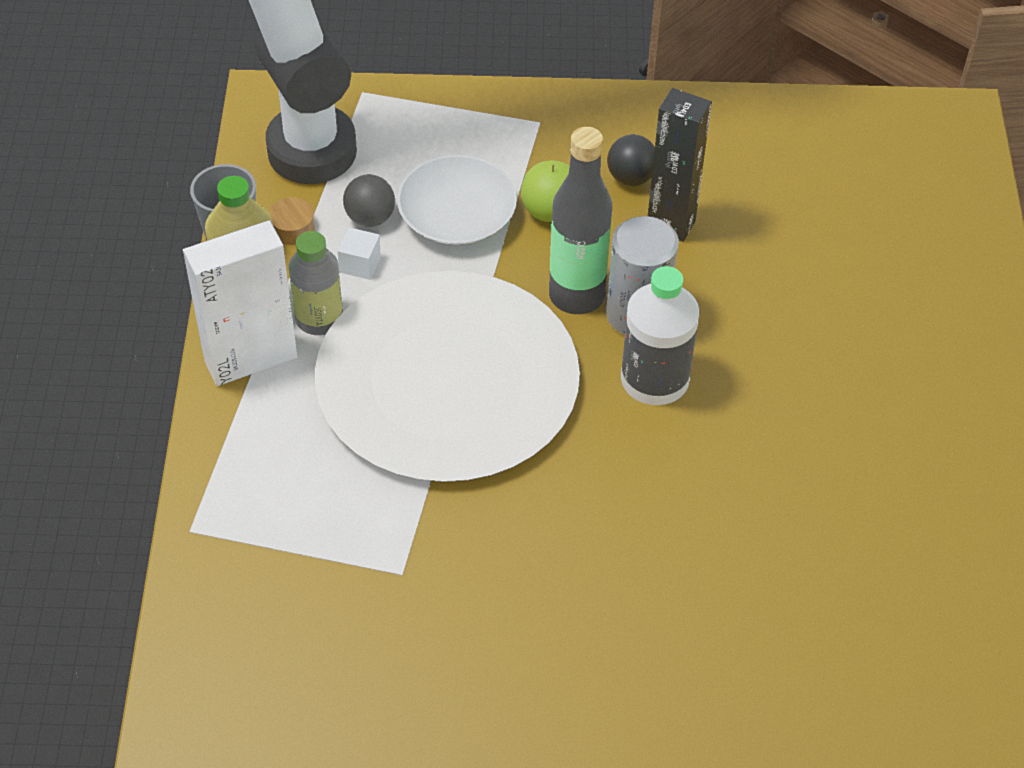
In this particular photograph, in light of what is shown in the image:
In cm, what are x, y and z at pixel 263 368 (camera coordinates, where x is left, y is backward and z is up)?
(25.4, -188.5, 1.6)

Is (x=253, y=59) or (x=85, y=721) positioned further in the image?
(x=253, y=59)

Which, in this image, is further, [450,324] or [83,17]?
[83,17]

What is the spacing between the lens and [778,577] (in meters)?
1.747

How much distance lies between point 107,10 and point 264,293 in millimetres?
1924

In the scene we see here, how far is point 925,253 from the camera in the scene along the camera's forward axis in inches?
78.61

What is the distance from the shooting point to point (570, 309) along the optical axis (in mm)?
1933

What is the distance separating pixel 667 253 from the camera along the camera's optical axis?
1.830 meters

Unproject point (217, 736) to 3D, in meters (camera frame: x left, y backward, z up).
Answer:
(0.262, -1.640, -0.313)

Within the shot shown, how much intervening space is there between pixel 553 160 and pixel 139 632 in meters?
0.721

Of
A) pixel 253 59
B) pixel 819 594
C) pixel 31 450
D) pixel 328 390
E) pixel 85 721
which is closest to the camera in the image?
pixel 819 594

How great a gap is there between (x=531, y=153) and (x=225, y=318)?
1.493 ft

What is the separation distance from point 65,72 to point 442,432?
1.875 meters

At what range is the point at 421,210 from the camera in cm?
201.5

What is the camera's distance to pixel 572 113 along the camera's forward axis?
2.119 m

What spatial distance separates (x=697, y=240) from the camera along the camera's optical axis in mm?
2004

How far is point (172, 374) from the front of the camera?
301.0 centimetres

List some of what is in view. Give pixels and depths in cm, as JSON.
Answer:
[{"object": "bowl", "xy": [456, 199], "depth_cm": 202.8}]
